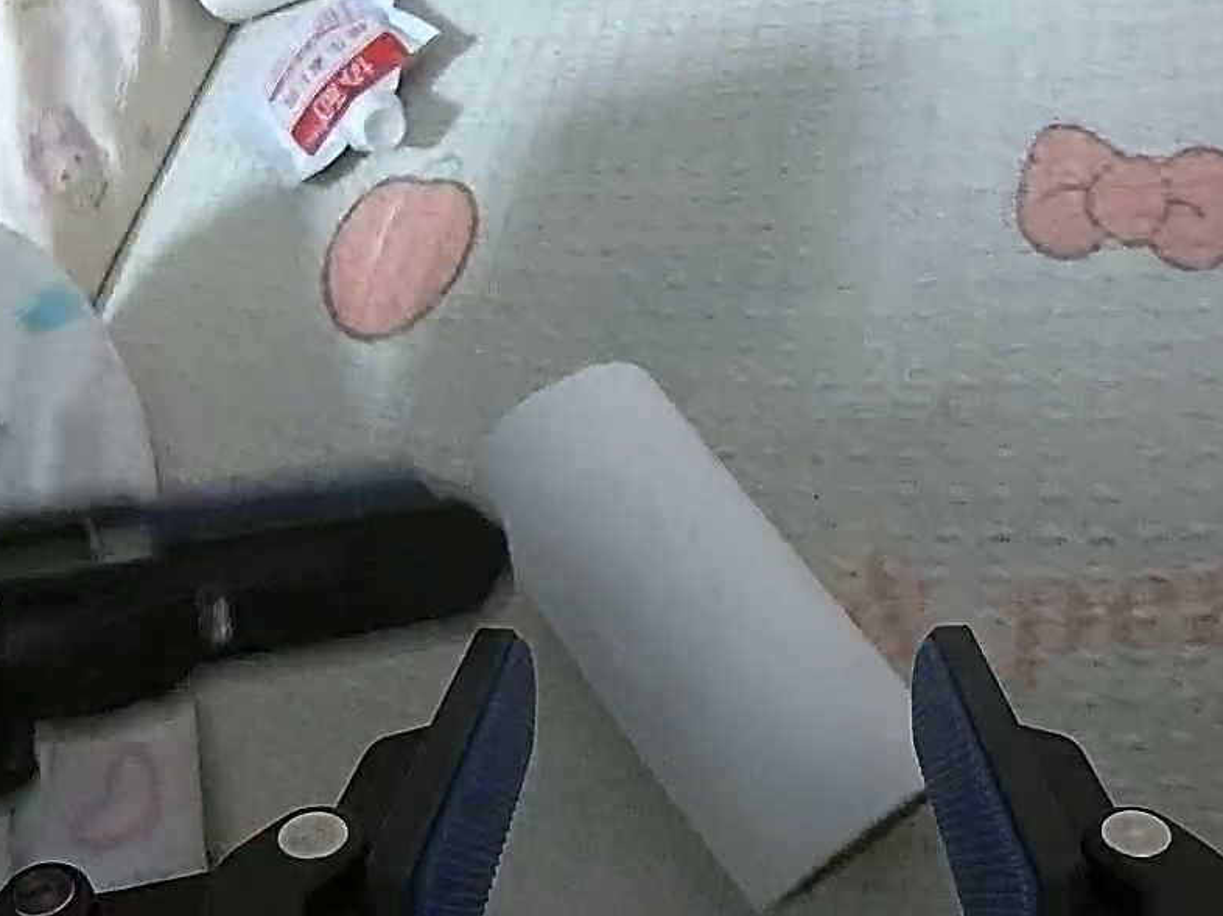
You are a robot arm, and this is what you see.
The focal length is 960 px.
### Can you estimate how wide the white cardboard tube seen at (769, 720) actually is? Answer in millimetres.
46

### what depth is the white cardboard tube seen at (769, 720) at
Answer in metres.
0.160

